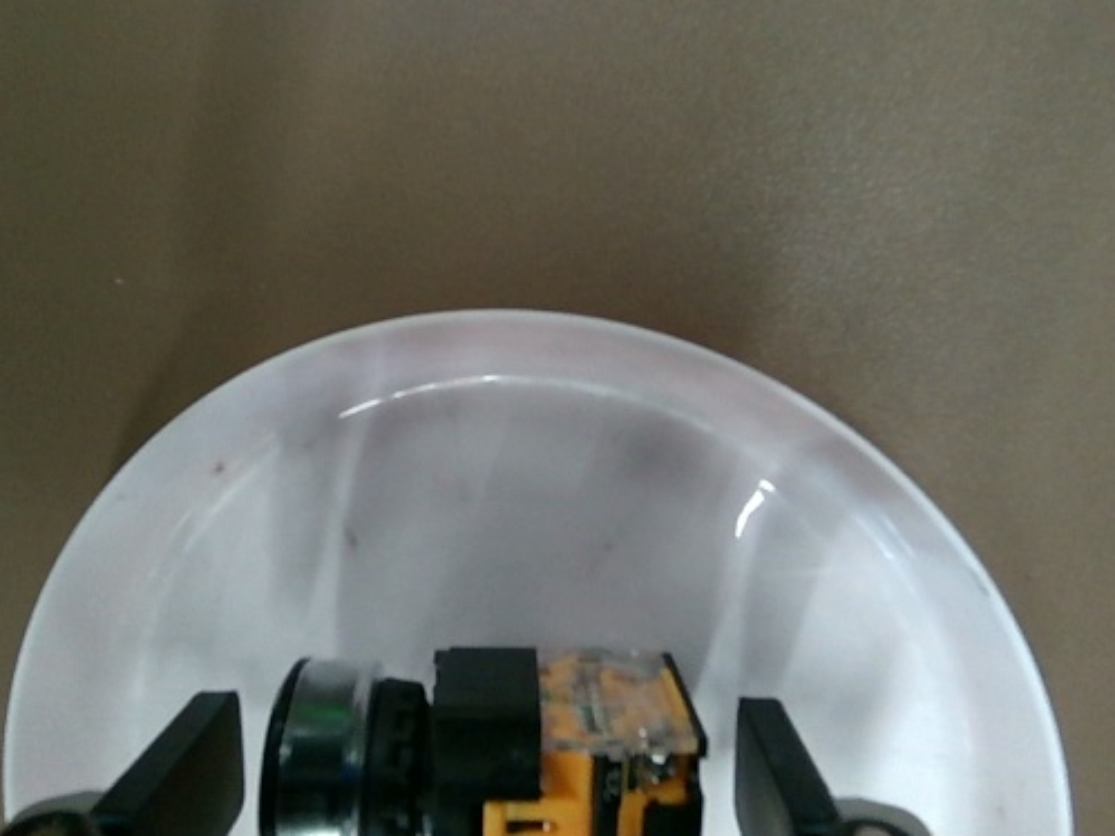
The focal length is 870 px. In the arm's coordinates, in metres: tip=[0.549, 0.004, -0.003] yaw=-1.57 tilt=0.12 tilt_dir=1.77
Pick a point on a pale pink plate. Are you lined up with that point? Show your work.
Pale pink plate: at (506, 492)
Where the gripper would land: (498, 720)
Error right in the picture ≈ 0.003 m
Error up in the picture ≈ 0.045 m
Picture right, in the arm's axes = (cos(yaw), sin(yaw)) = (cos(-1.57), sin(-1.57)) = (0.001, -1.000)
Picture up, in the arm's axes = (-sin(yaw), cos(yaw)) = (1.000, 0.001)
Move = error right × picture right + error up × picture up = 0.003 × (0.001, -1.000) + 0.045 × (1.000, 0.001) = (0.045, -0.003) m
Target = tip + move = (0.549, 0.004) + (0.045, -0.003) = (0.594, 0.001) m
Length of the move = √(0.045² + (-0.003)²) = 0.045 m
Lined up (within 0.02 m)? 0.045 ≥ 0.02, so no
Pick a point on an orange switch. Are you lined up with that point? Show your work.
Orange switch: at (561, 774)
Where the gripper would land: (498, 720)
Error right in the picture ≈ 0.016 m
Error up in the picture ≈ 0.008 m (measured parallel to the ground, though from here the point appears below the landing spot)
Picture right, in the arm's axes = (cos(yaw), sin(yaw)) = (cos(-1.57), sin(-1.57)) = (0.001, -1.000)
Picture up, in the arm's axes = (-sin(yaw), cos(yaw)) = (1.000, 0.001)
Move = error right × picture right + error up × picture up = 0.016 × (0.001, -1.000) + 0.008 × (1.000, 0.001) = (0.008, -0.016) m
Target = tip + move = (0.549, 0.004) + (0.008, -0.016) = (0.557, -0.012) m
Length of the move = √(0.008² + (-0.016)²) = 0.018 m
Lined up (within 0.02 m)? 0.018 < 0.02, so yes
